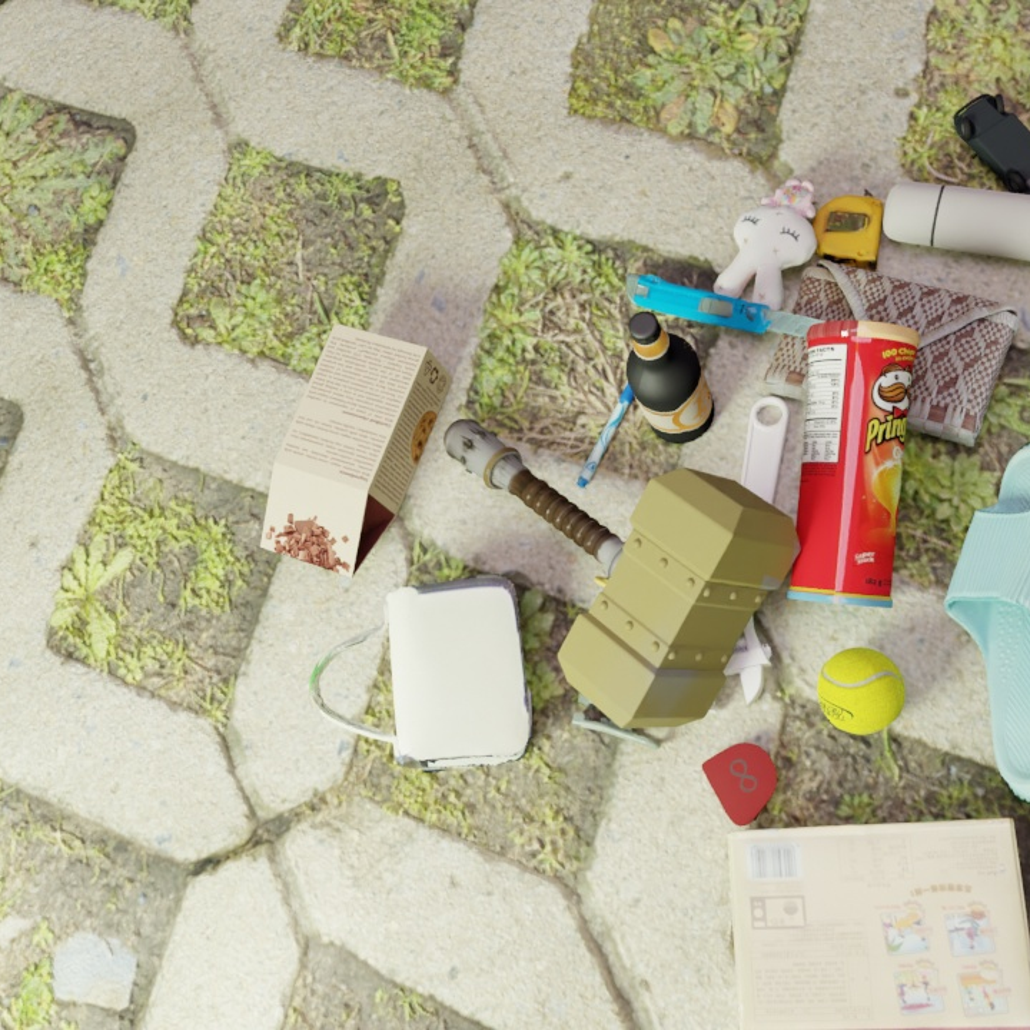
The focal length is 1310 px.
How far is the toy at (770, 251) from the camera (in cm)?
113.1
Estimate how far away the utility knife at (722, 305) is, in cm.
112.7
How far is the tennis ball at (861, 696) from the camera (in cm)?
100.0
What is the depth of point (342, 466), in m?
1.13
